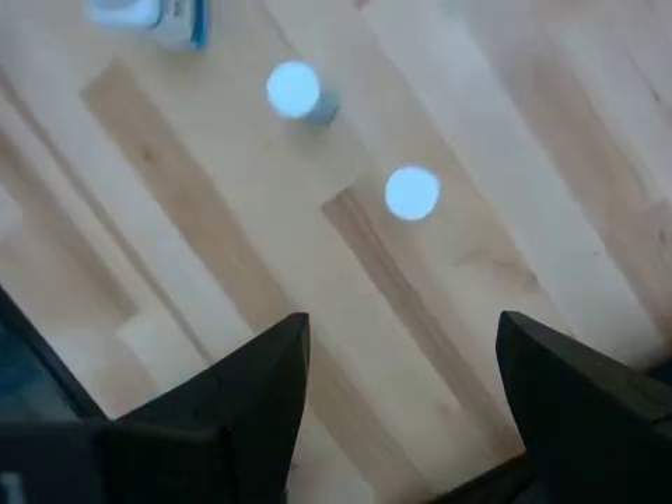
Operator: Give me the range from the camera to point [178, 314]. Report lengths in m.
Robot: ~0.326 metres
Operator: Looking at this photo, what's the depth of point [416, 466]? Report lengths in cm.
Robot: ~31.5 centimetres
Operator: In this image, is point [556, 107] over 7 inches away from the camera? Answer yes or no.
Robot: Yes
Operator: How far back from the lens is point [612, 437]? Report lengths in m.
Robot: ~0.062 metres
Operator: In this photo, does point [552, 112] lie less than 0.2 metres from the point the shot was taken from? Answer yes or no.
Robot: No
